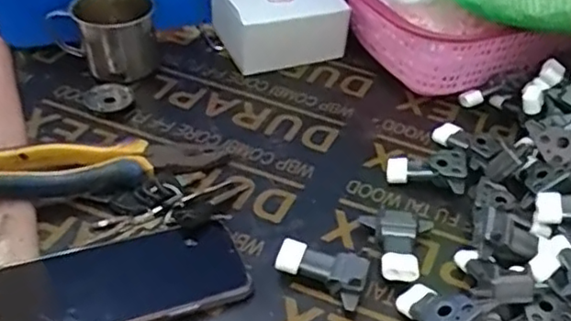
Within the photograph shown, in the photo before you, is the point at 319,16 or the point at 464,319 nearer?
the point at 464,319

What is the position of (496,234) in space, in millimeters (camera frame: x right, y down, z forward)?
(155, 54, 443)

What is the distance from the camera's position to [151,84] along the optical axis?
62.9 centimetres

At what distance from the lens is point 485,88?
621 millimetres

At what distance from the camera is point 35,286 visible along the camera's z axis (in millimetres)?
430

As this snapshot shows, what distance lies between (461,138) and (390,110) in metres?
0.078

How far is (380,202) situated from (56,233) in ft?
0.839

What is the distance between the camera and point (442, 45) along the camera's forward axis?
1.874 ft

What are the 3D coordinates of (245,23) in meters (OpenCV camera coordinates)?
(-0.037, -0.131, 0.609)

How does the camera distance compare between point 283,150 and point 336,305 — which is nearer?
point 336,305

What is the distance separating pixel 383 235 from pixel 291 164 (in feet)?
0.384

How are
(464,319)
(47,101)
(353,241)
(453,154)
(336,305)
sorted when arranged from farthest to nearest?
(47,101) → (453,154) → (353,241) → (336,305) → (464,319)

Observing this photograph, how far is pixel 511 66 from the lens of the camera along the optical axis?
62.8cm

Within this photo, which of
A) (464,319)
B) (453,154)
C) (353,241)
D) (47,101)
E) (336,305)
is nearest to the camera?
(464,319)

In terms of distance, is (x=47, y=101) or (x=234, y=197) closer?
(x=234, y=197)

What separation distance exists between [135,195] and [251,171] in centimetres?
10.0

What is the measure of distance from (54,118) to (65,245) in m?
0.154

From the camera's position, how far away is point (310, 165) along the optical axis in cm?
55.3

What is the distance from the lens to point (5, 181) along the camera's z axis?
47.4 cm

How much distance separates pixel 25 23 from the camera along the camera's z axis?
698 millimetres

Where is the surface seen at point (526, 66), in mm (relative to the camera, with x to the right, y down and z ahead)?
(251, -98, 635)

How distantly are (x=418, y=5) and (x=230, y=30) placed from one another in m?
0.190

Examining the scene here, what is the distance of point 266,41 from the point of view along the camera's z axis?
0.630 m
